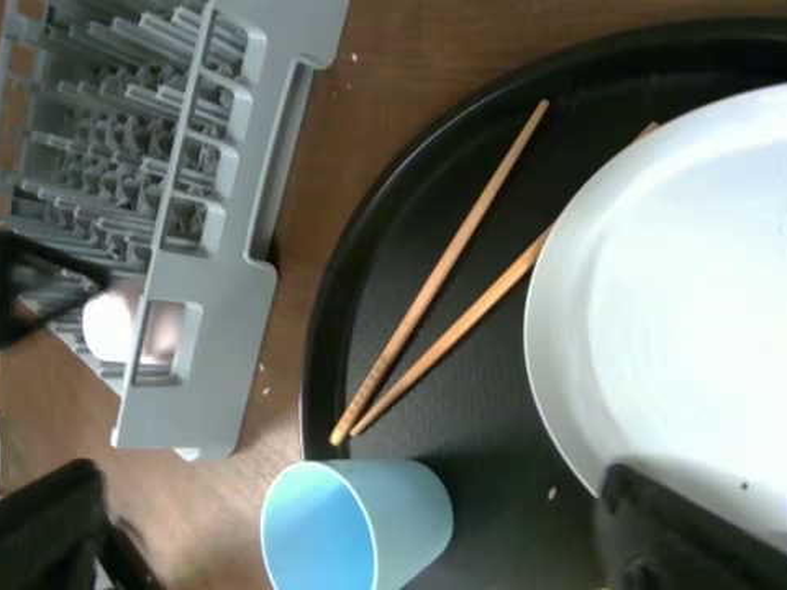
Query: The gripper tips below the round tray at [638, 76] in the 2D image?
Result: Yes.
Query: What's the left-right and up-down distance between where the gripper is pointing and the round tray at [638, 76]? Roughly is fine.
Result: Right by 14 centimetres, up by 6 centimetres.
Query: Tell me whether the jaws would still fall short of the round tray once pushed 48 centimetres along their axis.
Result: No.
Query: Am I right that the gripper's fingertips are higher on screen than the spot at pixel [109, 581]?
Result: Yes.
